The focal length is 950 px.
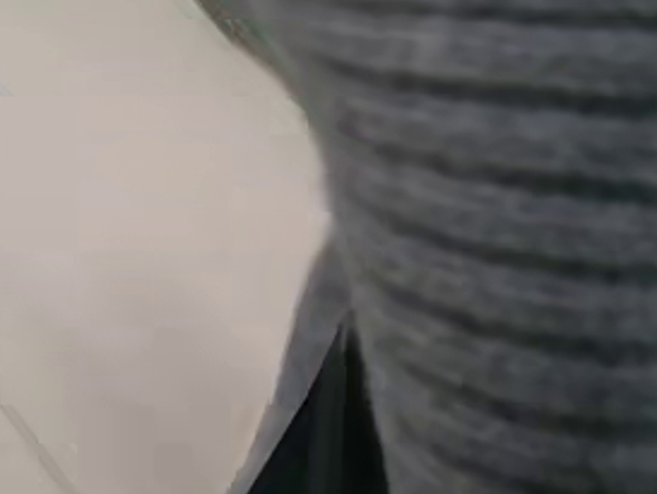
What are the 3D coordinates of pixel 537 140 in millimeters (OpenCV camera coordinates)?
(12, -6, 53)

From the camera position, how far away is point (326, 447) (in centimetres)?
6.9

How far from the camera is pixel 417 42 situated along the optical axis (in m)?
0.054

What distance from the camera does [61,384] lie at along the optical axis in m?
0.293

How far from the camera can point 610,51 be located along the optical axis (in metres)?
0.050

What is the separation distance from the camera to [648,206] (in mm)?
53

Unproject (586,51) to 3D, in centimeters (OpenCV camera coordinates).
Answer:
(1.4, -1.1, 5.0)

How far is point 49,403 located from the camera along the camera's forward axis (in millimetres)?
288

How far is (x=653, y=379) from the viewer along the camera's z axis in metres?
0.055

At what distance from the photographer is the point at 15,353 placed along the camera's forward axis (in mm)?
290

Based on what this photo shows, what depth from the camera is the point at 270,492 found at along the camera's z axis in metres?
0.068
